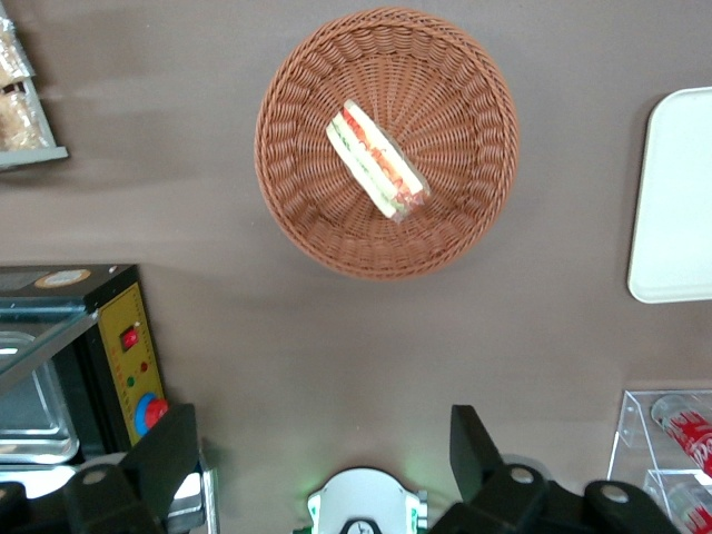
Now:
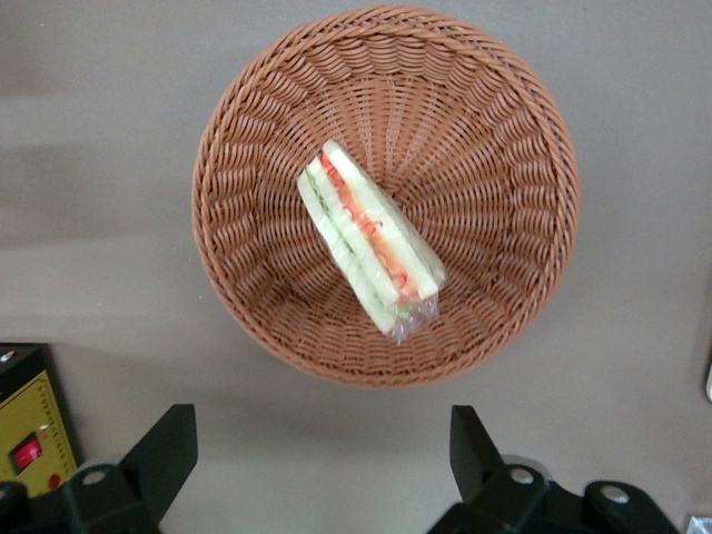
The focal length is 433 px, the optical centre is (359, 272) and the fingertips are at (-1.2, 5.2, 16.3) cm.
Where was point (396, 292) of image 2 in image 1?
[395, 190]
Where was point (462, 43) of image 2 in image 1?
[435, 30]
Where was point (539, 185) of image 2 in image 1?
[492, 127]
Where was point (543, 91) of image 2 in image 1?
[490, 61]
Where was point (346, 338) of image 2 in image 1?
[361, 247]
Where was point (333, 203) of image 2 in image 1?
[352, 140]
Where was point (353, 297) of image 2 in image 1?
[365, 216]
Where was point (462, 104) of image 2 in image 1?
[438, 73]
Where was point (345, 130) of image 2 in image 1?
[358, 93]
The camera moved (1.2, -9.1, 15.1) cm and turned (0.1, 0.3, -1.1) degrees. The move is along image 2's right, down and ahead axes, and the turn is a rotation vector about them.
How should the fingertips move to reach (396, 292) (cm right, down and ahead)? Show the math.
Same point in image 1: (395, 190)
Lens distortion: small
Without the rotation = (395, 190) rotated by (-0.1, -0.3, 1.1) degrees = (394, 192)
Parallax in y = 192 - 292 = -100 px
Pixels from centre = 192 - 272 = -80 px
Depth = (focal length · move down - pixels from centre · move ahead) / parallax = (433 · (-9.1) - (-80) · 15.1) / (-100) = (-3940.3 - (-1208)) / (-100) = -2732.3 / (-100) = 27.3 cm
Right of the camera = (x - centre x) · depth / focal length = (396 - 359) · 27.3 / 433 = 2.3 cm
Down from the camera = (y - centre y) · depth / focal length = (292 - 272) · 27.3 / 433 = 1.3 cm
From the fingertips = (right, down, depth) - fingertips = (2.3, 1.3, 27.3) - (-1.2, 5.2, 16.3) = (3.5, -3.9, 11.0) cm
Between the fingers? no
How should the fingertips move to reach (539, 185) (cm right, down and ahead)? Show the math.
Same point in image 1: (492, 127)
Lens distortion: small
Without the rotation = (492, 127) rotated by (-0.1, -0.3, 1.1) degrees = (492, 131)
Parallax in y = 131 - 185 = -54 px
Pixels from centre = 131 - 272 = -141 px
Depth = (focal length · move down - pixels from centre · move ahead) / parallax = (433 · (-9.1) - (-141) · 15.1) / (-54) = (-3940.3 - (-2129.1)) / (-54) = -1811.2 / (-54) = 33.5 cm
Right of the camera = (x - centre x) · depth / focal length = (539 - 359) · 33.5 / 433 = 13.9 cm
Down from the camera = (y - centre y) · depth / focal length = (185 - 272) · 33.5 / 433 = -6.7 cm
From the fingertips = (right, down, depth) - fingertips = (13.9, -6.7, 33.5) - (-1.2, 5.2, 16.3) = (15.1, -11.9, 17.2) cm
Between the fingers? no
